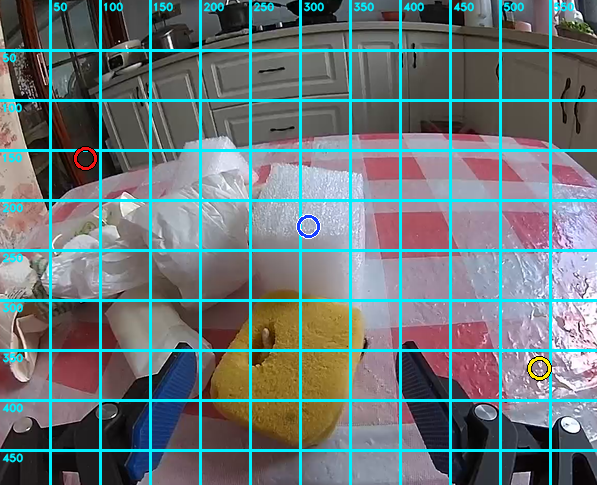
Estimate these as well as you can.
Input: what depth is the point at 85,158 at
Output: Maybe 176.7 centimetres.
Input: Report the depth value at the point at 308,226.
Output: 13.9 centimetres, roughly.
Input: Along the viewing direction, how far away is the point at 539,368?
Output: About 12.3 centimetres.
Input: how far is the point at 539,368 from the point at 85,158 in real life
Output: The distance is about 237.4 centimetres.
